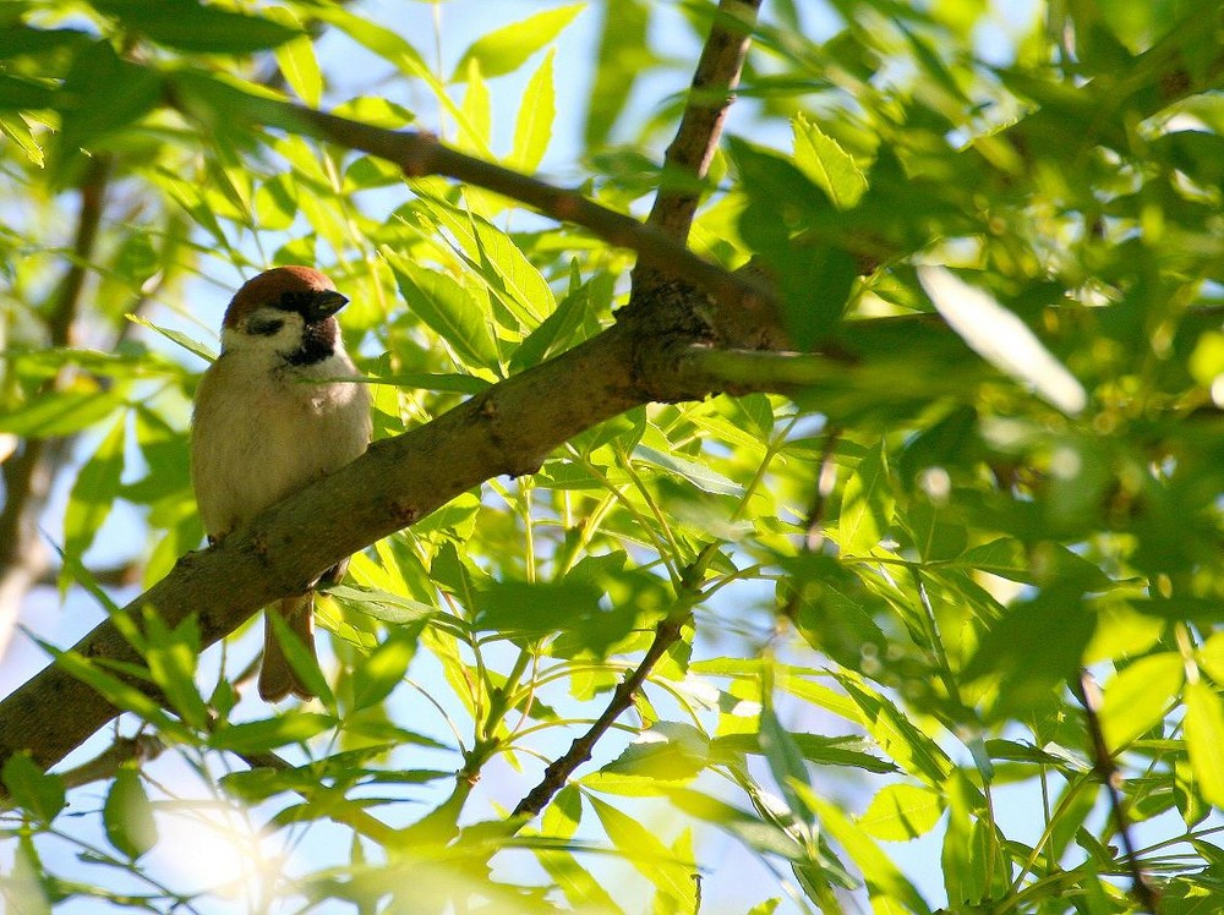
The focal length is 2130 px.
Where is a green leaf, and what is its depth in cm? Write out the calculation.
Location: (788, 259)
Edge pixels: (742, 140), (830, 333)
Size in the image = √((830 − 742)² + (333 − 140)²) = 212 px
Physical size ≈ 5.4 cm
Distance = focal length × physical size / size in the image = 2130 × 5.4 / 212 = 54.3 cm
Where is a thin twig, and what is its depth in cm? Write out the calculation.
Location: (622, 690)
Edge pixels: (531, 815), (717, 546)
Size in the image = √((717 − 531)² + (815 − 546)²) = 327 px
Physical size ≈ 10.8 cm
Distance = focal length × physical size / size in the image = 2130 × 10.8 / 327 = 70.3 cm
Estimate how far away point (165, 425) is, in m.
0.962
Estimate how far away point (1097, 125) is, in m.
0.525
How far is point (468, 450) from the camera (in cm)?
69.2
